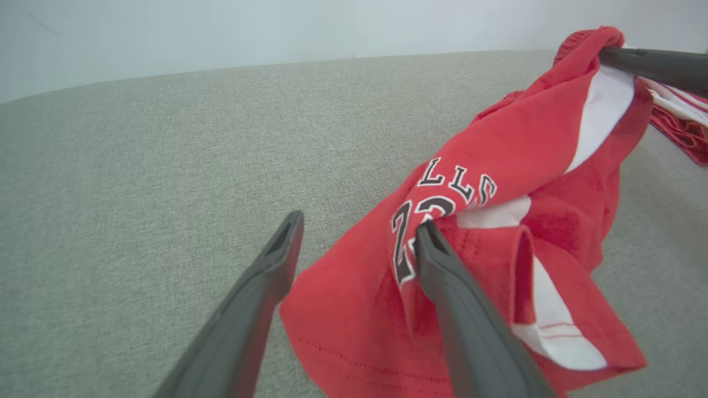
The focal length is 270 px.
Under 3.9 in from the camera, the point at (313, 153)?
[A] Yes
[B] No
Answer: [B] No
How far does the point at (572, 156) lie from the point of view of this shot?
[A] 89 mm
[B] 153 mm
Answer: [B] 153 mm
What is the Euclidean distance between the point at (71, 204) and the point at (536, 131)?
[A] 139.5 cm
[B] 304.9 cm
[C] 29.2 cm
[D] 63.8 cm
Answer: [C] 29.2 cm
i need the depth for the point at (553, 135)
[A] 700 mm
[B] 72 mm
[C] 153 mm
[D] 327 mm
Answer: [C] 153 mm
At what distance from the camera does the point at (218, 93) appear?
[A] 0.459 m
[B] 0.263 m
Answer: [B] 0.263 m
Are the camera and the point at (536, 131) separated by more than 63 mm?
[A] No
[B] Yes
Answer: [B] Yes
